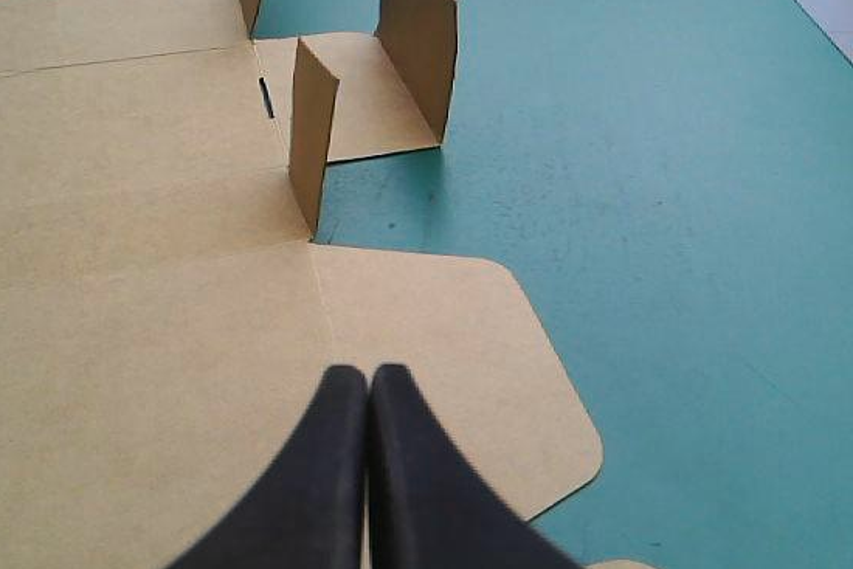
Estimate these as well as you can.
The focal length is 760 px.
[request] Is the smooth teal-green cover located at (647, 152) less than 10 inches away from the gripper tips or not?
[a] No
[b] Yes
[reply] [a] No
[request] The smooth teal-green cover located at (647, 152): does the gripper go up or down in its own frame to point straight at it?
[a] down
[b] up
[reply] [a] down
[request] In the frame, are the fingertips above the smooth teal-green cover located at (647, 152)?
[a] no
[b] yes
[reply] [a] no
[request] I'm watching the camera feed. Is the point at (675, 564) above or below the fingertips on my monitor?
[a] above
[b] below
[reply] [b] below
